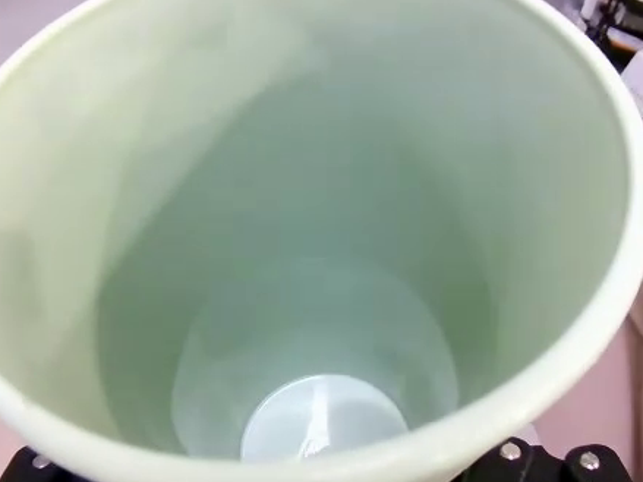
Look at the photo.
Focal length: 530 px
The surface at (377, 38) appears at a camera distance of 0.110 m.
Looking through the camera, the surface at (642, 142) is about 0.065 m away.
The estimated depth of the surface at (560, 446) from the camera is 0.366 m.
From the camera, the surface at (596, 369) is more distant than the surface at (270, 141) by 0.272 m.
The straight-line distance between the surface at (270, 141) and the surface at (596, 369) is 0.392 m.
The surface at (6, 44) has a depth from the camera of 2.072 m.
